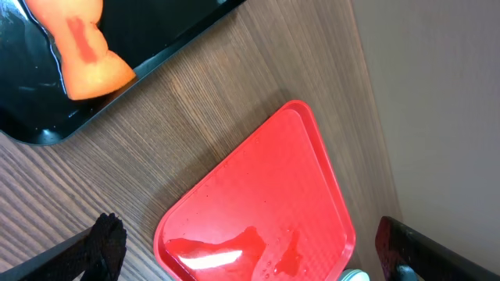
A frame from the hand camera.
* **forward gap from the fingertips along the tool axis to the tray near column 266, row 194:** 241 mm
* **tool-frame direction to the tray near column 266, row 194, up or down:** down
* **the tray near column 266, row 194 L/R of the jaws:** right
